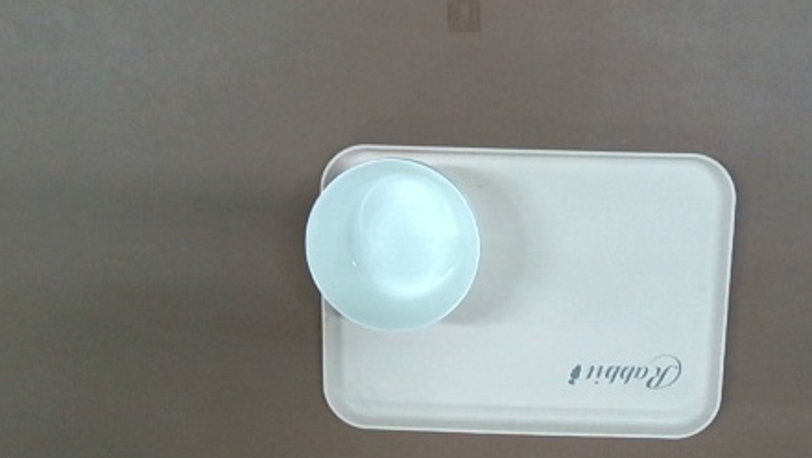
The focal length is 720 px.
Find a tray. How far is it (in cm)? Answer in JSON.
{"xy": [609, 296], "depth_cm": 54.5}
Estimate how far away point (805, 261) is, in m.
0.54
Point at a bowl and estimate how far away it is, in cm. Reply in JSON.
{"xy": [394, 248], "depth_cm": 53.0}
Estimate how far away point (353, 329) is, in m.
0.55
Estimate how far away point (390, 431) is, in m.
0.57
